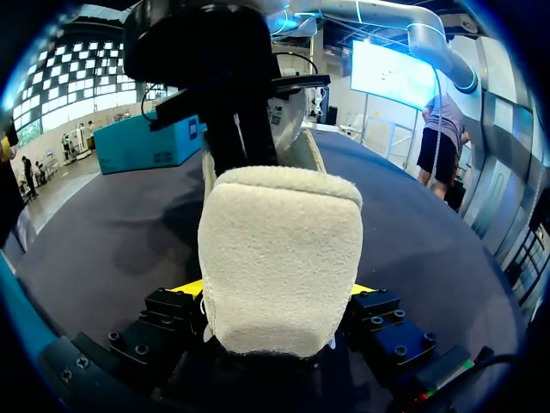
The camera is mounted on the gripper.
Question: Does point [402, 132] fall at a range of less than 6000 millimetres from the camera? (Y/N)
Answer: Y.

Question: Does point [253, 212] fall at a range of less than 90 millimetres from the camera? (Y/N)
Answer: Y.

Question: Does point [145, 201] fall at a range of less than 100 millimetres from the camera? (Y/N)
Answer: N.

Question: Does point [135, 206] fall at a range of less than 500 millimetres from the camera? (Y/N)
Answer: Y.

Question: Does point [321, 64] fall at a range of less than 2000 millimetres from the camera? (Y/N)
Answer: N.

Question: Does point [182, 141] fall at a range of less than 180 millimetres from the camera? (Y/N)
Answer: N.

